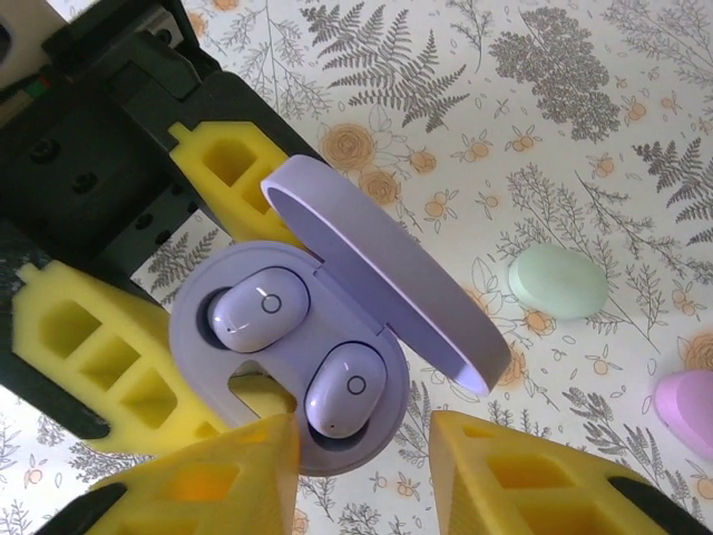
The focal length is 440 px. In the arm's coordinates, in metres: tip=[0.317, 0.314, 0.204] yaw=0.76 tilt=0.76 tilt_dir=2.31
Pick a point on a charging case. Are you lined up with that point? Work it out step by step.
Charging case: at (359, 455)
Spot straight below the gripper: (365, 432)
Gap right in the picture ~ -0.002 m
Gap up in the picture ~ -0.005 m
Picture right, in the arm's axes = (cos(yaw), sin(yaw)) = (cos(0.76), sin(0.76)) = (0.725, 0.689)
Picture up, in the arm's axes = (-sin(yaw), cos(yaw)) = (-0.689, 0.725)
Move = gap right * picture right + gap up * picture up = -0.002 * (0.725, 0.689) + (-0.005) * (-0.689, 0.725) = (0.002, -0.005) m
Goal = tip + move = (0.317, 0.314) + (0.002, -0.005) = (0.319, 0.309) m
Distance to move = sqrt(0.002**2 + (-0.005)**2) = 0.005 m
Lined up (within 0.02 m)? 0.005 < 0.02, so yes
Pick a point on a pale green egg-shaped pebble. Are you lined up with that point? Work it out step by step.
Pale green egg-shaped pebble: at (557, 282)
Spot straight below the gripper: (365, 432)
Gap right in the picture ~ 0.126 m
Gap up in the picture ~ 0.079 m
Picture right, in the arm's axes = (cos(yaw), sin(yaw)) = (cos(0.76), sin(0.76)) = (0.725, 0.689)
Picture up, in the arm's axes = (-sin(yaw), cos(yaw)) = (-0.689, 0.725)
Move = gap right * picture right + gap up * picture up = 0.126 * (0.725, 0.689) + 0.079 * (-0.689, 0.725) = (0.037, 0.144) m
Goal = tip + move = (0.317, 0.314) + (0.037, 0.144) = (0.354, 0.458) m
Distance to move = sqrt(0.037**2 + 0.144**2) = 0.149 m
Lined up (within 0.02 m)? 0.149 >= 0.02, so no
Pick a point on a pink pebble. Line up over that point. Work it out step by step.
Pink pebble: at (685, 410)
Spot straight below the gripper: (365, 432)
Gap right in the picture ~ 0.191 m
Gap up in the picture ~ 0.001 m
Picture right, in the arm's axes = (cos(yaw), sin(yaw)) = (cos(0.76), sin(0.76)) = (0.725, 0.689)
Picture up, in the arm's axes = (-sin(yaw), cos(yaw)) = (-0.689, 0.725)
Move = gap right * picture right + gap up * picture up = 0.191 * (0.725, 0.689) + 0.001 * (-0.689, 0.725) = (0.138, 0.132) m
Goal = tip + move = (0.317, 0.314) + (0.138, 0.132) = (0.455, 0.446) m
Distance to move = sqrt(0.138**2 + 0.132**2) = 0.191 m
Lined up before the move (within 0.02 m)? 0.191 >= 0.02, so no
